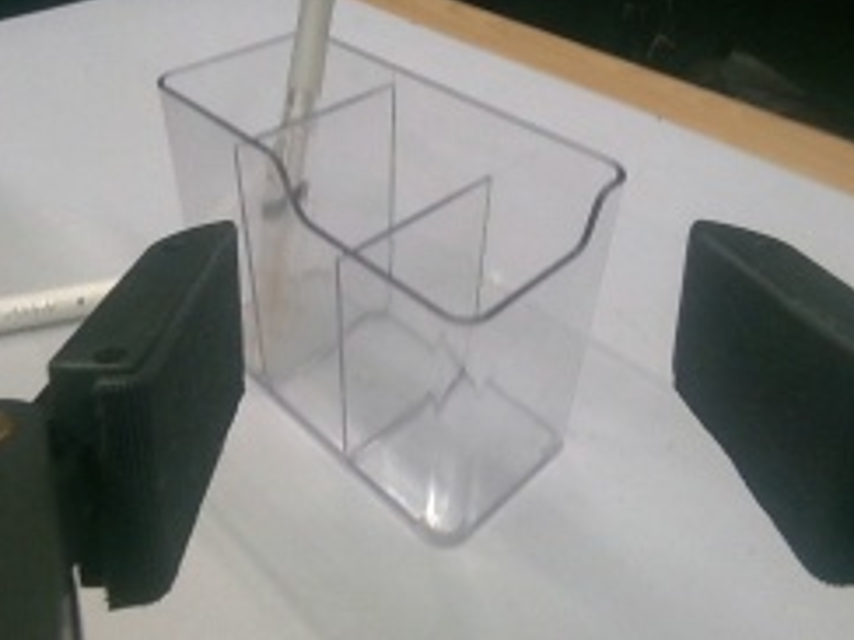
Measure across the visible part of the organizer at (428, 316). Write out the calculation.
Physical span ≈ 15.2 cm
Edge pixels: (205, 59), (573, 398)
Span in the image = √((573 − 205)² + (398 − 59)²) = 500 px
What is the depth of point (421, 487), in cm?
20.9
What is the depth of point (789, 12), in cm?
172.4
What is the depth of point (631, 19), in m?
1.730
